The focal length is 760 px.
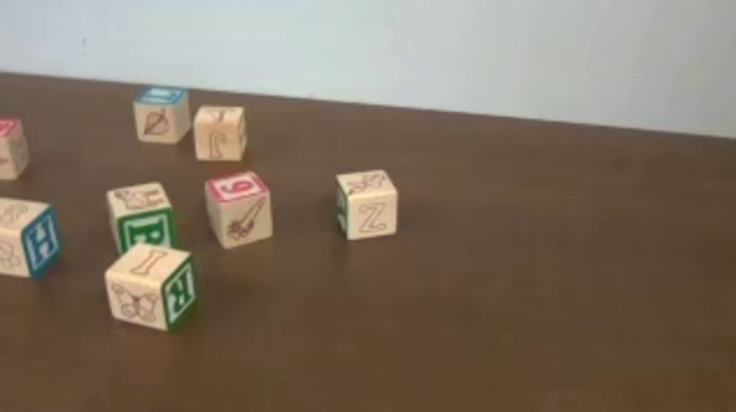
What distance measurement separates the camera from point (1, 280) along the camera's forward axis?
1.367 feet

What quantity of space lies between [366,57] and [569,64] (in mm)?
162

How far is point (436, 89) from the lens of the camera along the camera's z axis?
61.7cm

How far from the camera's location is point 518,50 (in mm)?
589

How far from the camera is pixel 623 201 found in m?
0.50

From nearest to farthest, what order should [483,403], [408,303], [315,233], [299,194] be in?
[483,403] < [408,303] < [315,233] < [299,194]

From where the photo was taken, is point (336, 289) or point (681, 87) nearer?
point (336, 289)

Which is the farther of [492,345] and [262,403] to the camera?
[492,345]

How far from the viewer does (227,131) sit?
0.53 meters

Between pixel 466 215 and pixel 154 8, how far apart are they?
12.66 inches

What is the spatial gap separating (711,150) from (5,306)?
495 mm

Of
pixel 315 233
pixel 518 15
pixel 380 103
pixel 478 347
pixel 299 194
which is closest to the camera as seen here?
pixel 478 347

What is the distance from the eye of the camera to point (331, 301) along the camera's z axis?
1.323 ft

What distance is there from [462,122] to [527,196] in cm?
12.5

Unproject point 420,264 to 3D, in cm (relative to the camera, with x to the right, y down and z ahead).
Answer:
(3.1, 3.3, 43.5)

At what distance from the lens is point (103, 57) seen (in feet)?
2.14

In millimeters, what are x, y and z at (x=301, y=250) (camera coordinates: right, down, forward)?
(-37, 25, 445)

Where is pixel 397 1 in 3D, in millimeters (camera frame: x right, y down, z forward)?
(24, -160, 587)

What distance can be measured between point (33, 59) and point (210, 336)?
0.40m

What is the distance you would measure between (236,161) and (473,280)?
0.20m

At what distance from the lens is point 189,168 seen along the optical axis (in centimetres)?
52.8

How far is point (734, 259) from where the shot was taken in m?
0.44

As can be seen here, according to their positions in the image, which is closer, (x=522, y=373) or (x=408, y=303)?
(x=522, y=373)
